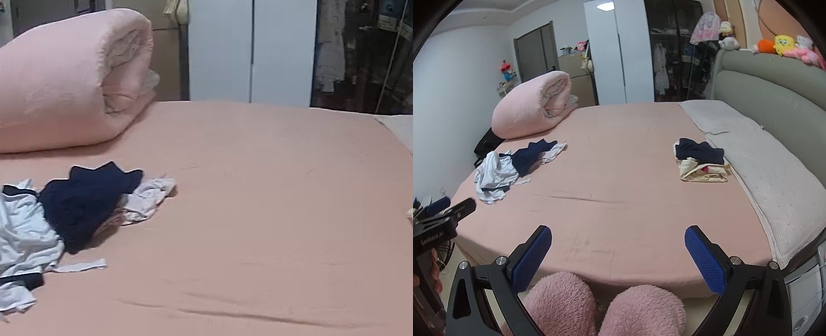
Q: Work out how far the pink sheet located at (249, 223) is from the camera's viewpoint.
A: 65.1 cm
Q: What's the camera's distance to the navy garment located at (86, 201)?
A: 63.1 cm
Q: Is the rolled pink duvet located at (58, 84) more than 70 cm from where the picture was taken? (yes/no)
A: yes
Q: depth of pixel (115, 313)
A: 45.0 cm
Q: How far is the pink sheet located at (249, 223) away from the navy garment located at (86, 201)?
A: 31.4 cm
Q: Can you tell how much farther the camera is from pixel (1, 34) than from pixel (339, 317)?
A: 201.1 cm
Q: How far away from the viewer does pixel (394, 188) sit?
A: 79.5 cm
